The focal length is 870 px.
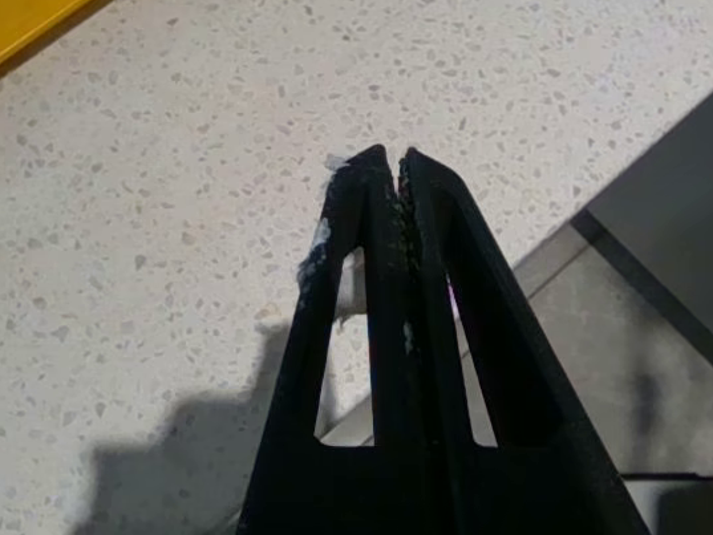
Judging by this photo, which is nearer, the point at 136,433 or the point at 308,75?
the point at 136,433

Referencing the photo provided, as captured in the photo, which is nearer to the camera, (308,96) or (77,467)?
(77,467)

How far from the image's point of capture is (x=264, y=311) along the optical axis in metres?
0.290

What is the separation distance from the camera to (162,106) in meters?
0.309

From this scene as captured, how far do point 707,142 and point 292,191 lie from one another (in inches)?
26.10

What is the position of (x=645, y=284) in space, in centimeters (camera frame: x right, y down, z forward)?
(38.9, 2.1, 118.6)

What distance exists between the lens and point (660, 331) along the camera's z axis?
46.48 inches

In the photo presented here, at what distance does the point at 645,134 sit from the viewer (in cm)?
31.7

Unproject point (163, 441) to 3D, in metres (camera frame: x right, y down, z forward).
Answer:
(-0.062, 0.055, 0.276)

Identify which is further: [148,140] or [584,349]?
[584,349]

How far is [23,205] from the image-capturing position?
0.969 feet

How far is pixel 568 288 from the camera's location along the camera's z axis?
3.928 feet

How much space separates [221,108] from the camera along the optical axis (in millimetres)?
311

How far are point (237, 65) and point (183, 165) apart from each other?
44mm

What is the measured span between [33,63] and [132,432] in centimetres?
14.1

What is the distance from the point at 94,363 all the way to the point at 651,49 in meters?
0.235

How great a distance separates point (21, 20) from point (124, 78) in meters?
0.042

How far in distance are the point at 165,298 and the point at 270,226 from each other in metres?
0.043

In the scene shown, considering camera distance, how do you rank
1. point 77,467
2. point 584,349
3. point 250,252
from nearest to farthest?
point 77,467
point 250,252
point 584,349

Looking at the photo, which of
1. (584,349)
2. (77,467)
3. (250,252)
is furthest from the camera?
(584,349)

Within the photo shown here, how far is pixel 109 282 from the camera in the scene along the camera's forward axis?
11.40 inches

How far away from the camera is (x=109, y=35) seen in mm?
317

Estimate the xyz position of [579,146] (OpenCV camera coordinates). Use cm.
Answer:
(8.1, -4.5, 31.6)
